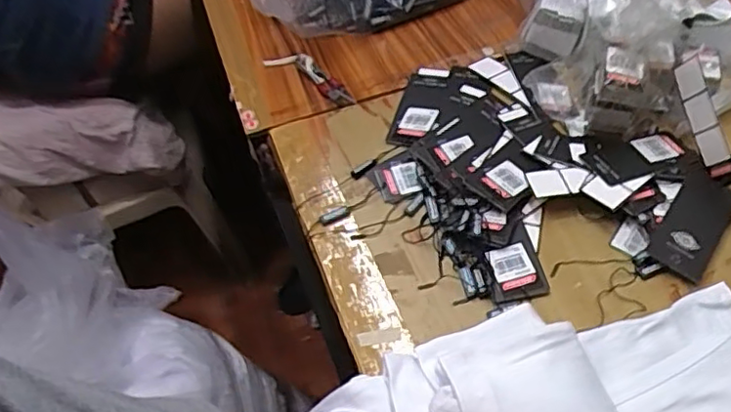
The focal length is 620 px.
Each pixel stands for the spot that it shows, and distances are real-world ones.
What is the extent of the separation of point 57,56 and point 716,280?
1.011 metres

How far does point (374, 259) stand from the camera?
55.1 cm

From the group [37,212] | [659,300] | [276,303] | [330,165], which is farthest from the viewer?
[276,303]

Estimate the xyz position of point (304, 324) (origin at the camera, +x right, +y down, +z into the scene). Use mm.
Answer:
(-145, 286, 1508)

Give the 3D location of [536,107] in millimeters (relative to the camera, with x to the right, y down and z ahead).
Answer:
(177, -102, 640)

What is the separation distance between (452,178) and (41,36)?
2.563ft

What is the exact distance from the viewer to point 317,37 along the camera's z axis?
0.781 metres

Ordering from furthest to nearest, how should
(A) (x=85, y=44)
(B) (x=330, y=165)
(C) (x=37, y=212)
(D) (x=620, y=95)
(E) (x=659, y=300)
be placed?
(C) (x=37, y=212) → (A) (x=85, y=44) → (B) (x=330, y=165) → (D) (x=620, y=95) → (E) (x=659, y=300)

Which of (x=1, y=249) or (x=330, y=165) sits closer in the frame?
(x=330, y=165)

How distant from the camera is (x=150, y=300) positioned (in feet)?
3.602

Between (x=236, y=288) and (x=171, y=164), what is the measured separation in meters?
0.437

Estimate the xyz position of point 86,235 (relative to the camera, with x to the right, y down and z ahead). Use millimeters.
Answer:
(-467, 51, 1085)

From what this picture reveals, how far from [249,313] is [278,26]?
89.6cm

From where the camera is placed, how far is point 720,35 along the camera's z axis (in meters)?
0.627

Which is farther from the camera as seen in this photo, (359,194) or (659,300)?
(359,194)

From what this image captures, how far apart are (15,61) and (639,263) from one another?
103.4 cm

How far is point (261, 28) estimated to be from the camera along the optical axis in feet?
2.657

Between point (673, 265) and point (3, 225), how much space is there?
803mm

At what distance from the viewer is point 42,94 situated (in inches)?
44.57

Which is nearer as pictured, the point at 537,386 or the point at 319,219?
the point at 537,386

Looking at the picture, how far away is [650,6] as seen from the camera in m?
0.491

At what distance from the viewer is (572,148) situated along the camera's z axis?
589 mm

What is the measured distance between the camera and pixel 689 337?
47.0cm
